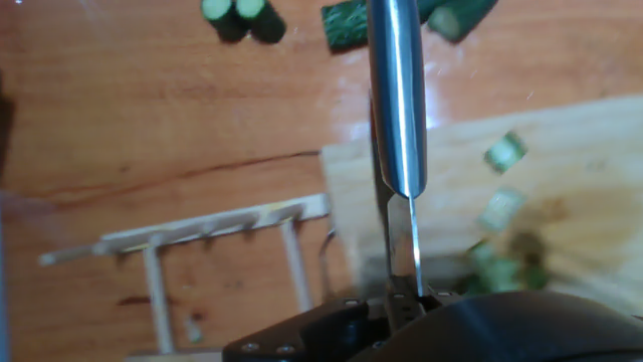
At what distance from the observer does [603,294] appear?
35.8cm

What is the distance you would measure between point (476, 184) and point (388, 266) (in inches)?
3.96

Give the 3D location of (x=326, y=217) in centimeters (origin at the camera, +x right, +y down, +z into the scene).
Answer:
(-0.2, 3.2, 41.0)

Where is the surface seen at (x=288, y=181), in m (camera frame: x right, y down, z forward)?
(-0.036, -0.001, 0.415)

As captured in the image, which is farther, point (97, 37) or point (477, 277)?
point (97, 37)

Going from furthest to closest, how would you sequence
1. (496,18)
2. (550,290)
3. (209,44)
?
(209,44), (496,18), (550,290)

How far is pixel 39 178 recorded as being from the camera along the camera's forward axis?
1.475 feet

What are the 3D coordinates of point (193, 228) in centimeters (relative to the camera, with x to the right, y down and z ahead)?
(-12.0, 4.1, 40.7)

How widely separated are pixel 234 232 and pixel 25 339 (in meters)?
0.242

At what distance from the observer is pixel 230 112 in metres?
0.424

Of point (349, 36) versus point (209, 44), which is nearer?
point (349, 36)

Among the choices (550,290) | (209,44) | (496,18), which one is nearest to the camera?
(550,290)

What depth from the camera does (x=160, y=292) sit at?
42.9 centimetres

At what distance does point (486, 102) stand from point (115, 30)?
1.160ft

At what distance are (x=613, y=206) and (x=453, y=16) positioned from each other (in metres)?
0.197

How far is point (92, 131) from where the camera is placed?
0.443m

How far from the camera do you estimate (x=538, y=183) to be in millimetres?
367

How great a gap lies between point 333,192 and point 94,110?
0.815 feet

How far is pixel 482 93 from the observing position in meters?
0.392

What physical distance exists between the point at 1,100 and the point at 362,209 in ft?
1.240

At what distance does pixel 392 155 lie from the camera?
0.177m

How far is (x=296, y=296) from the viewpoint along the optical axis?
1.353 feet
